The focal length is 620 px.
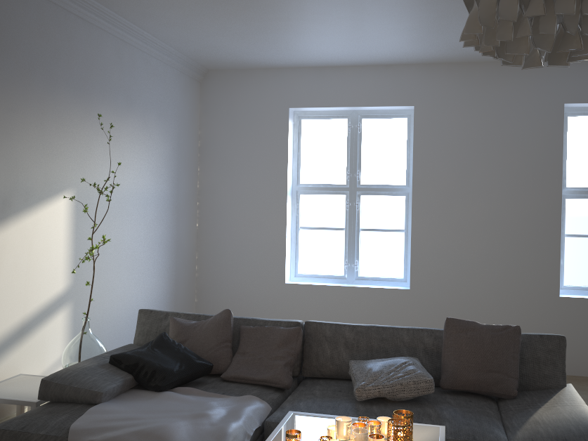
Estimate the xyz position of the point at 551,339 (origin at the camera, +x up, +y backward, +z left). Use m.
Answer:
(-0.65, -3.40, -1.41)

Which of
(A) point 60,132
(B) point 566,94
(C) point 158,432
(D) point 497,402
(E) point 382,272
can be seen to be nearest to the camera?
(C) point 158,432

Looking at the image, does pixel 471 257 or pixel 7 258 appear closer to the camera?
pixel 7 258

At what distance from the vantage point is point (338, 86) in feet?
19.5

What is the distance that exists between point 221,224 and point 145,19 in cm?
226

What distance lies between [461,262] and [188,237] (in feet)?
8.57

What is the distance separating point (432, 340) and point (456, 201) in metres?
2.44

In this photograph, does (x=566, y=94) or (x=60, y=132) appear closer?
(x=60, y=132)

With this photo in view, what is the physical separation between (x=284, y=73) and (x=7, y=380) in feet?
12.4

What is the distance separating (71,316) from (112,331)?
1.88 ft

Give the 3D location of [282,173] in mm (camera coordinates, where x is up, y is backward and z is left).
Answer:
(456, -6084, 109)

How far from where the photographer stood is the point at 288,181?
6.10 meters

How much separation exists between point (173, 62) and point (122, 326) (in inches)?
93.1

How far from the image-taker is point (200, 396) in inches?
125

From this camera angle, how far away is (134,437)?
261cm

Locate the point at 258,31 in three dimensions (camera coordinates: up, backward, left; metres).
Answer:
(1.47, -4.86, 0.28)

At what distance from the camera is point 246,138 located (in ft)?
20.2

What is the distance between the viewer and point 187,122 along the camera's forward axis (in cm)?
600

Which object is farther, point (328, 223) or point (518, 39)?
point (328, 223)

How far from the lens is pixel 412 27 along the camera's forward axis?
4.64 m

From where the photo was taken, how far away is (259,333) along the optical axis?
368 centimetres

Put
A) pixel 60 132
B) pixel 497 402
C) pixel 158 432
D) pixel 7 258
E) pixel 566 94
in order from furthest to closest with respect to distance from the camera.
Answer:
pixel 566 94 → pixel 60 132 → pixel 7 258 → pixel 497 402 → pixel 158 432

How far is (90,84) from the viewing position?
4375 mm
